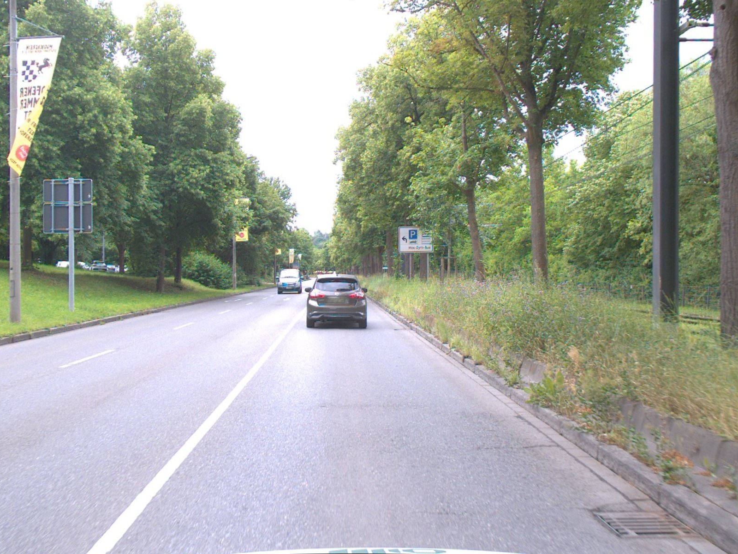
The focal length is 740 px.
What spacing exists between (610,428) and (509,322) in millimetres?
4911

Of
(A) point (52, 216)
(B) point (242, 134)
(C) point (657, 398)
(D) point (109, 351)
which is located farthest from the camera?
(B) point (242, 134)

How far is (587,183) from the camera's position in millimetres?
57313

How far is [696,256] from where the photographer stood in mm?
39578

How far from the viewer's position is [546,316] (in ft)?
32.5

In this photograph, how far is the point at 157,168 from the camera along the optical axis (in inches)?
1697

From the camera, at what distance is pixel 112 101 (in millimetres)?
32757

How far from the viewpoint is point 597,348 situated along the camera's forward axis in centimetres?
814

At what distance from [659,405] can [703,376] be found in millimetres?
560

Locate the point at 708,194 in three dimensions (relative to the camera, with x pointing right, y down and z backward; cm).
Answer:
(1779, -414, -3957)

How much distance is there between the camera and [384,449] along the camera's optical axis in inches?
264

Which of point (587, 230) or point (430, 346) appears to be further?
point (587, 230)

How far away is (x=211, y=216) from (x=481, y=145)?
2687 cm

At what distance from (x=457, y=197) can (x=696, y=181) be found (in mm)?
20607

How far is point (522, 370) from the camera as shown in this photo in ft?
35.4

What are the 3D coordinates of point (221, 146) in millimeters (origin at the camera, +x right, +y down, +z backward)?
(-8969, -7543, -45012)

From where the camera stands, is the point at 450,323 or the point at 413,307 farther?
the point at 413,307

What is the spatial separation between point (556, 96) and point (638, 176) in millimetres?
30555

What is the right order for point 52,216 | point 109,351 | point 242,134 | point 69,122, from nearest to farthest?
point 109,351 < point 52,216 < point 69,122 < point 242,134

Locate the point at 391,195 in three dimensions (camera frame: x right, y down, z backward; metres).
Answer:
(1.12, -3.80, -36.58)

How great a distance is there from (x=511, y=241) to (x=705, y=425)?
240ft

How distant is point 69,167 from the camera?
3298cm

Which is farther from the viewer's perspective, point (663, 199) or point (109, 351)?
point (109, 351)
